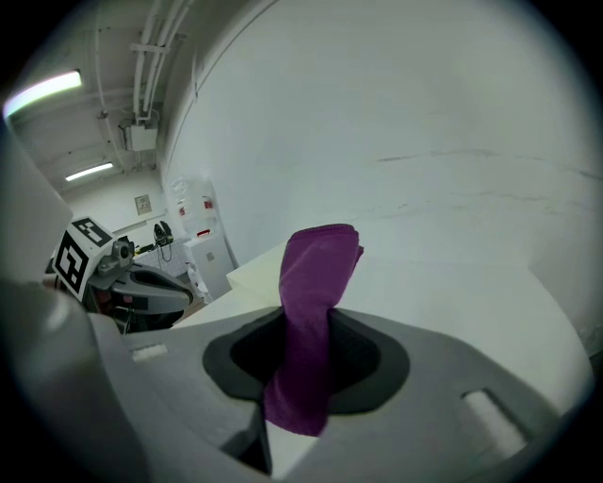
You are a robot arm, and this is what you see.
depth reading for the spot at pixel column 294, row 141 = 477mm
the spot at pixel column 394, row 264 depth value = 397mm
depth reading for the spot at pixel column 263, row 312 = 94mm
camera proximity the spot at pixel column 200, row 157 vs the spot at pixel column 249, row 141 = the spot at pixel column 249, row 141
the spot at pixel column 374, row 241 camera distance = 439mm
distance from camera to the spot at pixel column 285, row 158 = 529mm
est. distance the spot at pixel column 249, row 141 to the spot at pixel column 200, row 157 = 798mm
